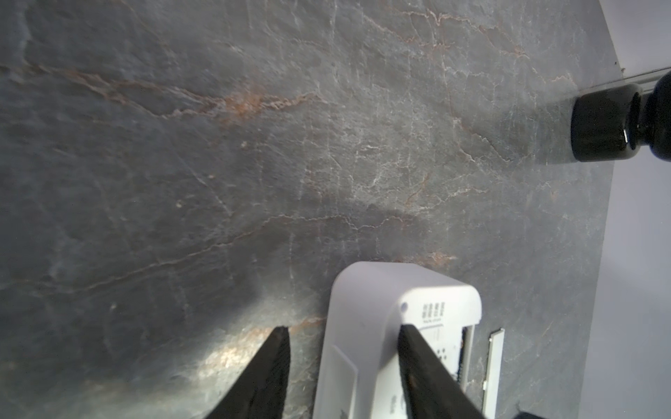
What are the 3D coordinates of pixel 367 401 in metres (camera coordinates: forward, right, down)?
(0.096, 0.012, 0.074)

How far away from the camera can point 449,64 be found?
0.576 ft

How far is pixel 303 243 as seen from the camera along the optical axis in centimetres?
12.2

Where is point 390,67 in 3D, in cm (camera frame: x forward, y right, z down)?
(14.5, 3.2, -8.0)

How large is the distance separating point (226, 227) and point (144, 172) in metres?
0.04

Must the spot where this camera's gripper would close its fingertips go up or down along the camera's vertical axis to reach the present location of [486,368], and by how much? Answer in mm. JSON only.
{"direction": "down", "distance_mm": 101}

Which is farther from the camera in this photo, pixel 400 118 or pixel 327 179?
pixel 400 118

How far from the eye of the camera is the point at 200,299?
3.89 inches

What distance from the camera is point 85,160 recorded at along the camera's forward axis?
78 millimetres

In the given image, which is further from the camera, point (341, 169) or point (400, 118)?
point (400, 118)

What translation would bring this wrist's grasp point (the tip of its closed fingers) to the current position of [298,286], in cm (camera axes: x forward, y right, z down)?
(2.7, -2.0, -1.2)

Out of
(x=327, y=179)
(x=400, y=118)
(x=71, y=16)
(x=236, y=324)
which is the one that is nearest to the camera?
(x=71, y=16)

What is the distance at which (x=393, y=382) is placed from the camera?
0.10m

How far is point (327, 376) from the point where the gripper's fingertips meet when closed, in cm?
4.2

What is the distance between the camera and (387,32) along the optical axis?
14.3cm

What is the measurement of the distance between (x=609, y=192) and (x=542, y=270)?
1.139 feet

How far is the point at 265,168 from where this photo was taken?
0.11m

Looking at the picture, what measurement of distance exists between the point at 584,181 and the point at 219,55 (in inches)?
20.67

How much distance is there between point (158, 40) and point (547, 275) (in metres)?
0.44

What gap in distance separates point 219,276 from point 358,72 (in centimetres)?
12.2

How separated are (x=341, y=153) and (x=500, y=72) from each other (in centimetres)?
19.2

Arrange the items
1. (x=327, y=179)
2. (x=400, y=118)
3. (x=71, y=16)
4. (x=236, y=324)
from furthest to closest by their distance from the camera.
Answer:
(x=400, y=118)
(x=327, y=179)
(x=236, y=324)
(x=71, y=16)

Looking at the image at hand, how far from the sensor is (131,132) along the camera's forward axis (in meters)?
0.08

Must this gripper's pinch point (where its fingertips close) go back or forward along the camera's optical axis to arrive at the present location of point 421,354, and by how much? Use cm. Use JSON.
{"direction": "back", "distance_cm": 2.0}

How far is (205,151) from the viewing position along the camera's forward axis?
96 mm

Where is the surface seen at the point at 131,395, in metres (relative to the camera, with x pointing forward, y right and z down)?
(0.089, -0.078, 0.067)
